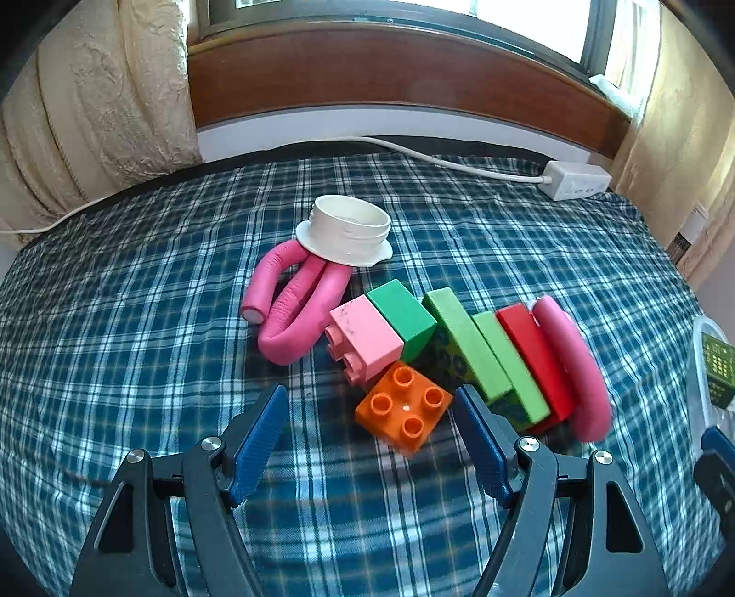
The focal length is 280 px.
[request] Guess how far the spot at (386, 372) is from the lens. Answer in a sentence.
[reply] I'd estimate 4.9 inches.
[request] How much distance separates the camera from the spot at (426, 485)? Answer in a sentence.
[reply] I'd say 4.2 inches.
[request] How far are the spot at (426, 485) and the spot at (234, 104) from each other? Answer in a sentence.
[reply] They're about 15.5 inches apart.
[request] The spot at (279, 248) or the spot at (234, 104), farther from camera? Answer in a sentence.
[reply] I'd go with the spot at (234, 104).
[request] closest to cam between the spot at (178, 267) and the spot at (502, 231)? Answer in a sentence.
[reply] It looks like the spot at (178, 267) is nearer.
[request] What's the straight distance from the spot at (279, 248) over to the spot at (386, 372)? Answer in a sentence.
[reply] That's roughly 3.7 inches.
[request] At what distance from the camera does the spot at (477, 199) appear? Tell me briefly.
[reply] 9.7 inches or so.
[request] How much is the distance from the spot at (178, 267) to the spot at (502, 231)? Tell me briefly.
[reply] Estimated: 10.4 inches.
